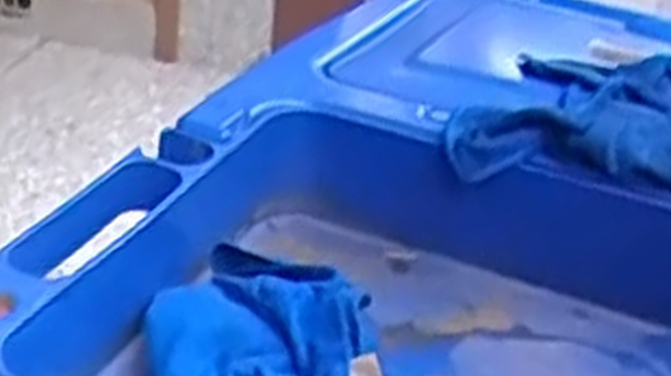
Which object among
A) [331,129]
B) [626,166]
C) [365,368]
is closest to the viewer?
[365,368]

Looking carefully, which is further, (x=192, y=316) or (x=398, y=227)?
(x=398, y=227)

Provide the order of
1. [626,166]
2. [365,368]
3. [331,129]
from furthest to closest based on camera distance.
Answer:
[331,129], [626,166], [365,368]

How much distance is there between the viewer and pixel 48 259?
0.661m

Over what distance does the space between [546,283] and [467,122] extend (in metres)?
0.106

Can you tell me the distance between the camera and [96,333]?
2.165ft

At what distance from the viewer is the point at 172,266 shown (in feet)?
2.425

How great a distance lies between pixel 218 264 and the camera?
0.726 m

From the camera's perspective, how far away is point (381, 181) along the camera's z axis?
0.803 metres

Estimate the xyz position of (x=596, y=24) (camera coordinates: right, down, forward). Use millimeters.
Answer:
(195, -122, 1015)

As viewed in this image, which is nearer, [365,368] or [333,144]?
[365,368]

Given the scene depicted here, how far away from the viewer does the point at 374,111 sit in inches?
31.87

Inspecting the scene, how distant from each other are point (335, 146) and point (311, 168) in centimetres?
2.6

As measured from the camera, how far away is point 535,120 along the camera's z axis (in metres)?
0.778

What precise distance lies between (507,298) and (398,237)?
0.253ft

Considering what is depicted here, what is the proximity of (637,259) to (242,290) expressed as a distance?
9.07 inches

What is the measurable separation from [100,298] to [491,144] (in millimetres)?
250

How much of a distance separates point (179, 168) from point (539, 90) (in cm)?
26.2

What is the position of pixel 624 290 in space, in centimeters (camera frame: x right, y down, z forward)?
(16.6, 6.0, 76.6)

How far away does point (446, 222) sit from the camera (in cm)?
77.7

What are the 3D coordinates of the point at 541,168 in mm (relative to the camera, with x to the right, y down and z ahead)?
(118, -10, 762)

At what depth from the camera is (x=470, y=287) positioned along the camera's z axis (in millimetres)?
778

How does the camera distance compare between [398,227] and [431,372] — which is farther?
[398,227]
